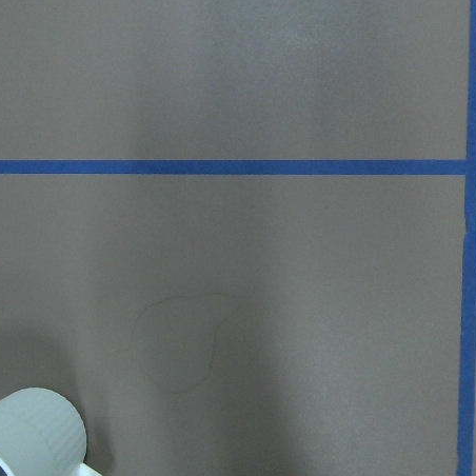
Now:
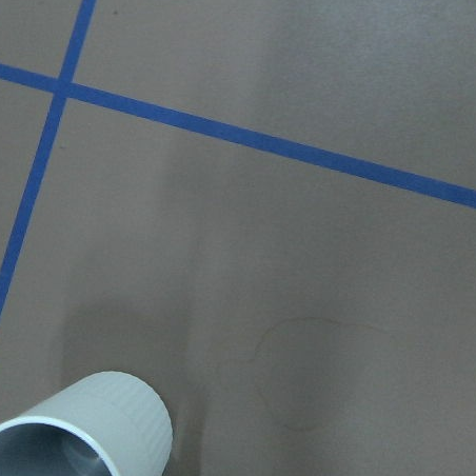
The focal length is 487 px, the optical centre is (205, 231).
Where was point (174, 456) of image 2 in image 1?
[92, 444]
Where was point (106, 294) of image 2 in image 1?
[2, 327]
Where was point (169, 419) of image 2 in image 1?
[78, 417]
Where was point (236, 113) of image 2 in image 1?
[63, 149]
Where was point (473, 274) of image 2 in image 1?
[281, 227]
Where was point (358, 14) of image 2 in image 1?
[136, 42]
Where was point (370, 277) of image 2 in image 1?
[203, 253]
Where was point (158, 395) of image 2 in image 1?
[66, 399]
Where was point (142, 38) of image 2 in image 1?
out of view
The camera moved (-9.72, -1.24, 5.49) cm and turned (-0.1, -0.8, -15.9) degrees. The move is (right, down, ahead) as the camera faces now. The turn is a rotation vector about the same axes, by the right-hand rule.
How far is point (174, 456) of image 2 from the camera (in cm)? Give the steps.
Match in image 1: (92, 444)
Lens distortion: small
With the camera's turn undone = (92, 444) rotated by (0.1, 0.8, 15.9) degrees = (46, 404)
Disparity in x = 46 − 174 = -128 px
Pixels from centre = 46 − 205 = -159 px
Depth = (focal length × move right − pixels from centre × move ahead) / disparity = (487 × (-9.72) − (-159) × 5.49) / (-128) = (-4733.64 − (-872.91)) / (-128) = -3860.73 / (-128) = 30.2 cm
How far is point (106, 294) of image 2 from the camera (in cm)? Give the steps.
Match in image 1: (2, 327)
Lens distortion: small
With the camera's turn undone = (2, 327) rotated by (0.1, 0.8, 15.9) degrees = (-8, 268)
Disparity in x = -8 − 106 = -114 px
Pixels from centre = -8 − 205 = -213 px
Depth = (focal length × move right − pixels from centre × move ahead) / disparity = (487 × (-9.72) − (-213) × 5.49) / (-114) = (-4733.64 − (-1169.37)) / (-114) = -3564.27 / (-114) = 31.3 cm
